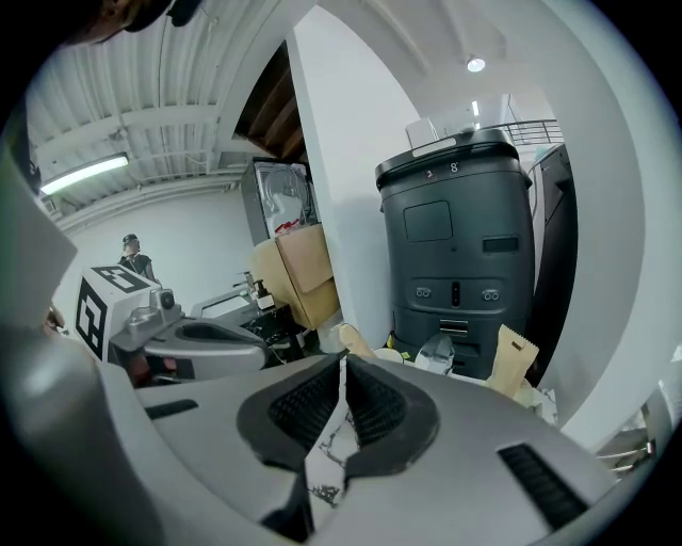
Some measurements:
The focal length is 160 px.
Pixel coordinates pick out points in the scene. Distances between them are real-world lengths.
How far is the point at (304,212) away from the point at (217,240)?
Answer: My estimate is 2.05m.
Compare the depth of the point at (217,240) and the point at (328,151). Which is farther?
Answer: It's the point at (217,240).
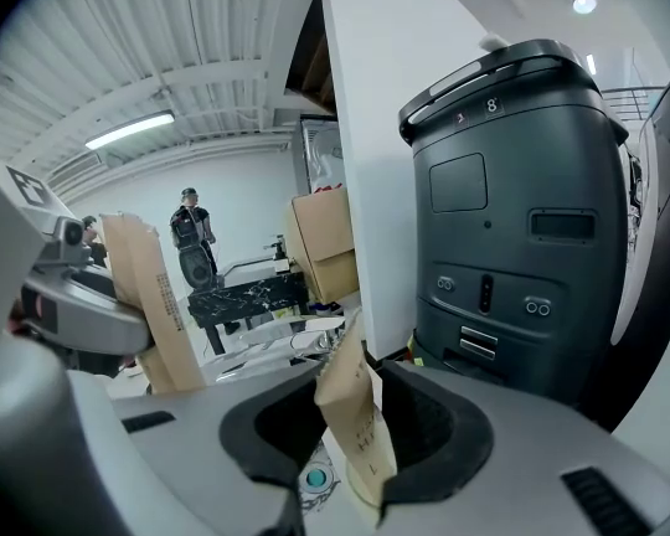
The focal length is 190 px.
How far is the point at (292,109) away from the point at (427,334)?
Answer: My estimate is 3.04m.
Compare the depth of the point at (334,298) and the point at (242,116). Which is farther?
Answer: It's the point at (242,116).
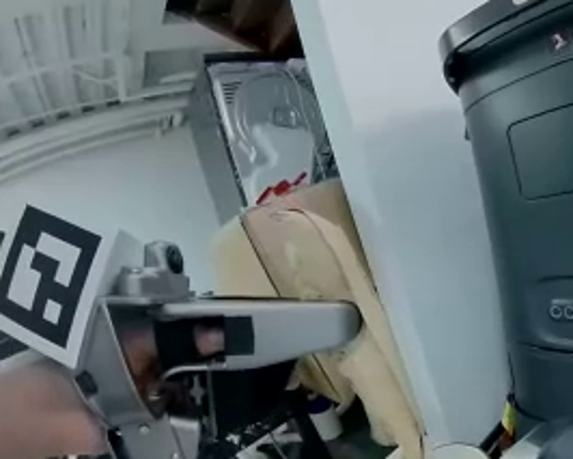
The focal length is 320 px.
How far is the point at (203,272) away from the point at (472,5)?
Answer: My estimate is 2.88m.
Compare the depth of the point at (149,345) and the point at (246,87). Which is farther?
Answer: It's the point at (246,87).
